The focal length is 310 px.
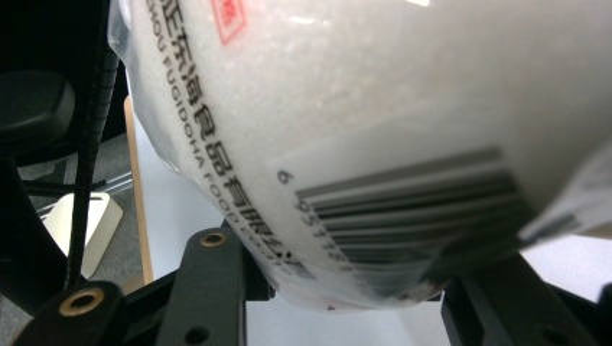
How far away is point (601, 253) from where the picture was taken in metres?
0.147

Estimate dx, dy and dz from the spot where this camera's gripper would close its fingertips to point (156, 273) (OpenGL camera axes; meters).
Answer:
(-0.095, -0.050, -0.068)

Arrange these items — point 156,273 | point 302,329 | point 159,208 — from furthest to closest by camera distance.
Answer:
1. point 159,208
2. point 156,273
3. point 302,329

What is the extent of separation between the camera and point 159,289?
0.240 feet

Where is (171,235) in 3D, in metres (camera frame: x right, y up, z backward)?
(-0.084, -0.039, -0.195)

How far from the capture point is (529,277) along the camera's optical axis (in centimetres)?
6.3

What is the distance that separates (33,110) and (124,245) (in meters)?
0.947

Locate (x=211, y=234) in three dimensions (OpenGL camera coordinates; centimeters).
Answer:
(-2.4, -1.6, -8.2)

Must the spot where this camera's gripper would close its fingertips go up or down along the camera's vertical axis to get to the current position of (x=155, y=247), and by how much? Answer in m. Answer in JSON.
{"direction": "down", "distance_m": 0.037}

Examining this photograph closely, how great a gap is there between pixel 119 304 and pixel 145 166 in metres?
0.201

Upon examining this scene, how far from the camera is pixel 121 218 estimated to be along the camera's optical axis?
1.080m

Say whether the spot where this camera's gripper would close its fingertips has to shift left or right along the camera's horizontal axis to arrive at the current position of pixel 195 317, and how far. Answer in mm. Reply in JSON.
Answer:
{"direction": "left", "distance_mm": 29}

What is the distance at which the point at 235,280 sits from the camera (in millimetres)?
65

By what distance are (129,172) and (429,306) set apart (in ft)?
4.152

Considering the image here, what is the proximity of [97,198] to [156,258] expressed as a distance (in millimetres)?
1049

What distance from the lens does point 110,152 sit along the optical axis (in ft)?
4.160

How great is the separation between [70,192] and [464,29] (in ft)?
4.498

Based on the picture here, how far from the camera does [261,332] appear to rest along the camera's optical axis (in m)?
0.151

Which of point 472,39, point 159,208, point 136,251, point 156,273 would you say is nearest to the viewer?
point 472,39

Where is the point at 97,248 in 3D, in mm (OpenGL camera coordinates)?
(-647, -235, -971)

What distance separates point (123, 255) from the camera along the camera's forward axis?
0.985 m

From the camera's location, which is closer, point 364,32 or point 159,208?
point 364,32

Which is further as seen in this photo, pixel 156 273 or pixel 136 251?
pixel 136 251

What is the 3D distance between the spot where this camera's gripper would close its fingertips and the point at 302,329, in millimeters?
76

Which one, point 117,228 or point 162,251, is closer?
point 162,251

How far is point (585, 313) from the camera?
6.2cm
